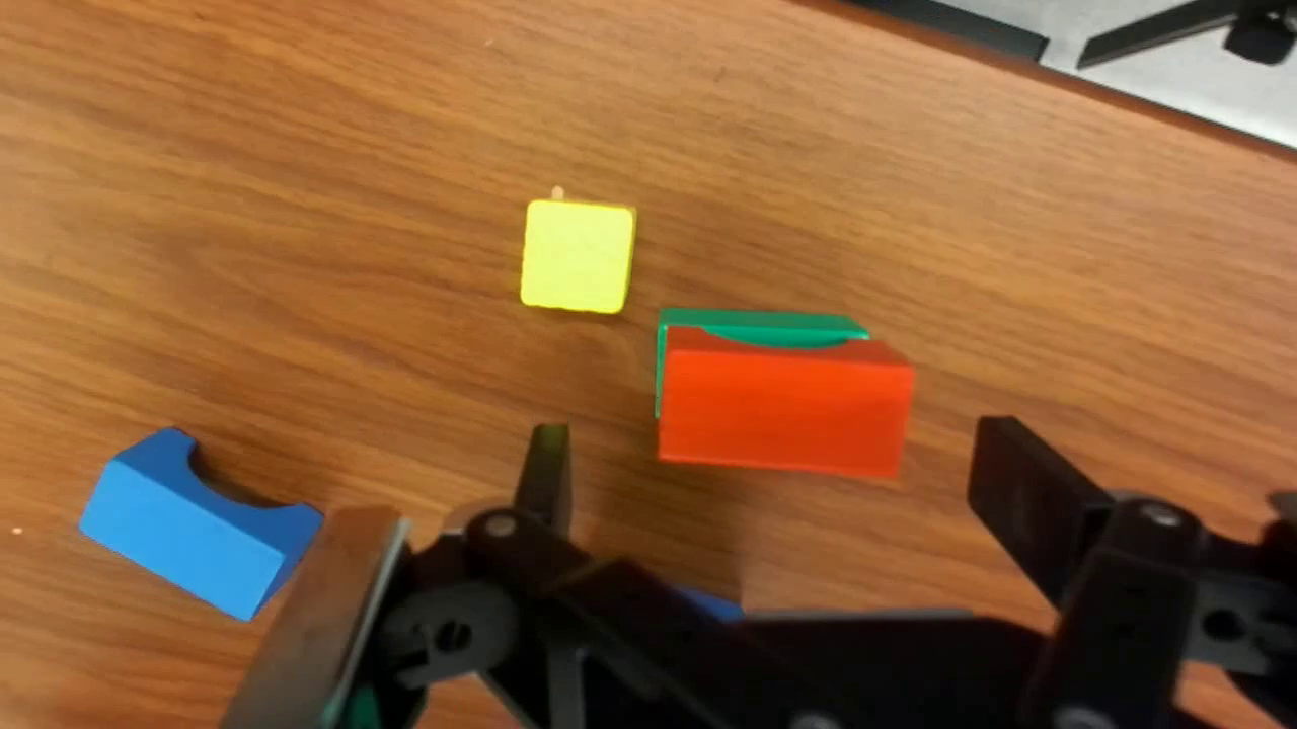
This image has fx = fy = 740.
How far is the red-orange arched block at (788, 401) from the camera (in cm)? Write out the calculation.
Physical size ≈ 5.8 cm
Edge pixels: (663, 391), (908, 411)
Size in the image = √((908 − 663)² + (411 − 391)²) = 246 px
Depth = focal length × physical size ÷ size in the image = 740 × 5.8 ÷ 246 = 17.4 cm
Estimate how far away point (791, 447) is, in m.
0.179
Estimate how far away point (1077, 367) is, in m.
0.240
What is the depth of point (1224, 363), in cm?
23.7
